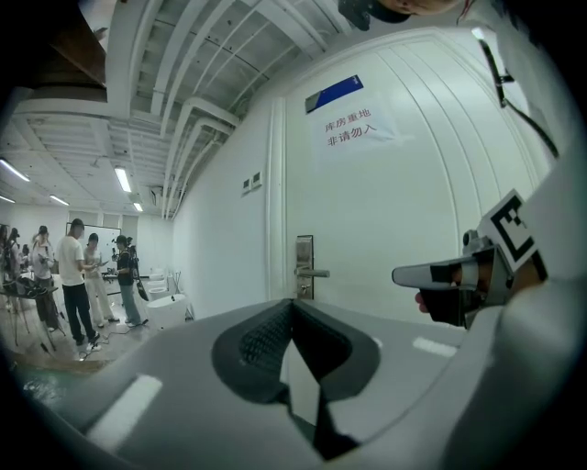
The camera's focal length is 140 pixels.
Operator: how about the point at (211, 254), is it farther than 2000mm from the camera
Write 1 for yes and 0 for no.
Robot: 0
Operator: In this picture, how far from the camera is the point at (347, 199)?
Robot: ~42.2cm
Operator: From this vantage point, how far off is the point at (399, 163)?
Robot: ~31.8cm
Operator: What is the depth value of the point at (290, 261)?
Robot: ~55.4cm
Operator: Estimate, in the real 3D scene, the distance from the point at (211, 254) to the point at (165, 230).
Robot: ~444.0cm
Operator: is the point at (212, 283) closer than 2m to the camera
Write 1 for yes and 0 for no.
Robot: 1
